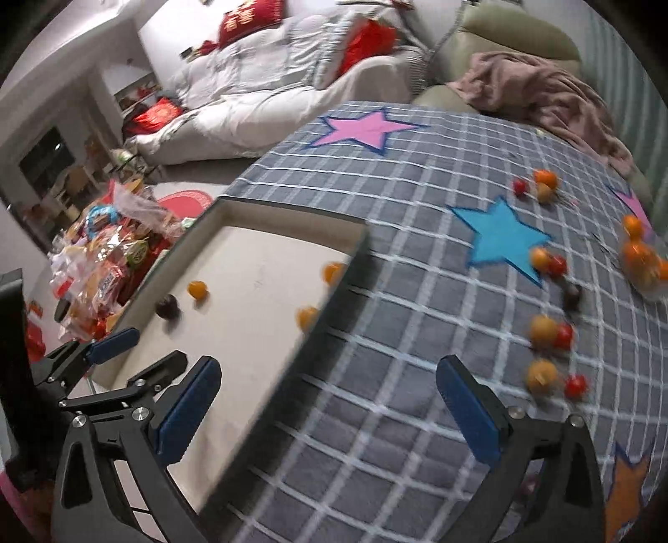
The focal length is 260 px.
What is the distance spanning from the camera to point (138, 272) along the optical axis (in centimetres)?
52.6

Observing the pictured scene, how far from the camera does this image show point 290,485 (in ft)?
0.460

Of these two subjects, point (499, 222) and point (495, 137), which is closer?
point (499, 222)

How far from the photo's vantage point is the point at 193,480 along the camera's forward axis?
0.472 feet

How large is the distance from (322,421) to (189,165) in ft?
7.877

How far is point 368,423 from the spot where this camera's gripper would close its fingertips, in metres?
0.071

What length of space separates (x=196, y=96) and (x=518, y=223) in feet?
8.747

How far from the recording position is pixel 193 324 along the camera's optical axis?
0.232 metres

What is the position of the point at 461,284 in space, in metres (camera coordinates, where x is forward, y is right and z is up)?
(0.203, 0.116, 0.001)

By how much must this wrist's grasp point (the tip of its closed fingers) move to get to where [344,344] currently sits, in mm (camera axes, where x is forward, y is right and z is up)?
(66, 12, -9)

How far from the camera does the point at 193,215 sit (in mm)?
724

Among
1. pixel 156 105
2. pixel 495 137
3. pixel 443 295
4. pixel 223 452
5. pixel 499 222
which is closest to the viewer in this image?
pixel 223 452

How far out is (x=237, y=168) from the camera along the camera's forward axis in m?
1.548

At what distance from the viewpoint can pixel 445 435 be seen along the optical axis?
141mm

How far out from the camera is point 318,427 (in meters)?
0.163

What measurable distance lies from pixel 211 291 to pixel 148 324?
0.318ft

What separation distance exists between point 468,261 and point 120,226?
855 mm

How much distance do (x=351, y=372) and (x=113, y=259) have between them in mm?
676

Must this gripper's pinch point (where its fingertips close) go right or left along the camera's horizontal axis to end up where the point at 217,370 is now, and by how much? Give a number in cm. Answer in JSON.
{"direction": "left", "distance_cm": 5.1}

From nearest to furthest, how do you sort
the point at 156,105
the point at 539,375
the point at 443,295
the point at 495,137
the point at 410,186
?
the point at 539,375 < the point at 443,295 < the point at 410,186 < the point at 495,137 < the point at 156,105

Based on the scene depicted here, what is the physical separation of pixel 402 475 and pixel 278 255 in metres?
0.227

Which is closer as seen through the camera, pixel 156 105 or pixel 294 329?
pixel 294 329

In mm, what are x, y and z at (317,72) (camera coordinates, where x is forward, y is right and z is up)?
(868, -45, 969)

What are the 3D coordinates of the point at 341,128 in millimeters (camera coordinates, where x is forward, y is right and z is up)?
(429, 27, 301)

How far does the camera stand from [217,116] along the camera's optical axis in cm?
120.0

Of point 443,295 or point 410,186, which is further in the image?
point 410,186

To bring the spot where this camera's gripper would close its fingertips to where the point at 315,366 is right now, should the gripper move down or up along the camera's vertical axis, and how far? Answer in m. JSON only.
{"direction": "down", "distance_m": 0.026}
